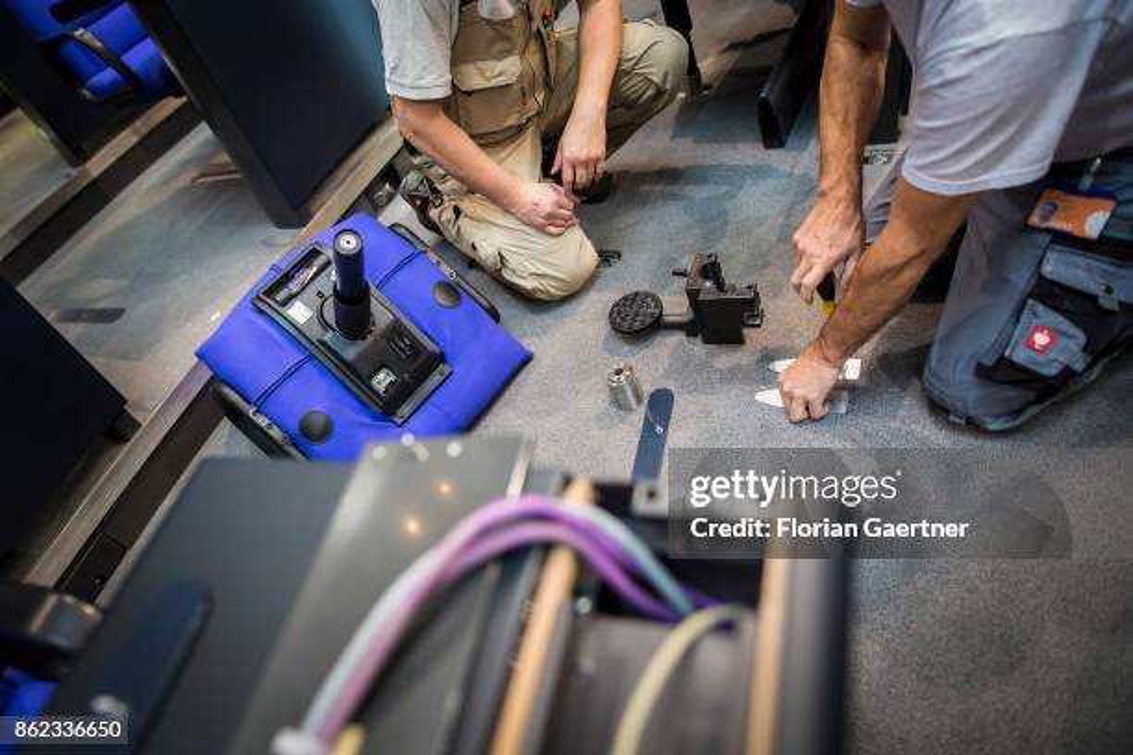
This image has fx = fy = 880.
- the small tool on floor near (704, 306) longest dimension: 0.24 metres
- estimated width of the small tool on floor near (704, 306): 0.14 metres
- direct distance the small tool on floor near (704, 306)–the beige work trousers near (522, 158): 0.48 metres
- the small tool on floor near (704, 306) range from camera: 1.38 metres
